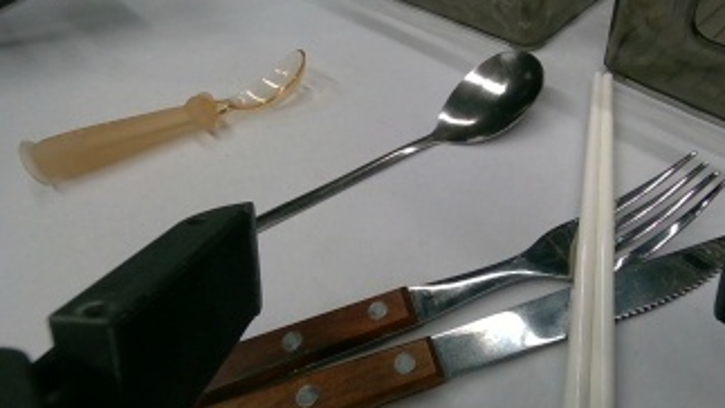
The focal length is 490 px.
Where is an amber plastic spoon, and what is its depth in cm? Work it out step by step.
Pixel: (153, 135)
Opposite edges: (27, 168), (303, 75)
Span in the image = √((303 − 27)² + (168 − 75)²) = 291 px
Physical span ≈ 12.3 cm
Distance from the camera = focal length × physical span / span in the image = 490 × 12.3 / 291 = 20.7 cm
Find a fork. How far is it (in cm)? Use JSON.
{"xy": [557, 252], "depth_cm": 16.0}
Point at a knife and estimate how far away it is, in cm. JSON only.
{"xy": [501, 337], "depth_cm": 14.2}
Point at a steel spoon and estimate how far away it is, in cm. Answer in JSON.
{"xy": [463, 122], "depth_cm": 19.9}
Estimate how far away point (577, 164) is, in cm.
18.6
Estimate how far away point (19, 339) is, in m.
0.17
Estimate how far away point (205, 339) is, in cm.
7.4
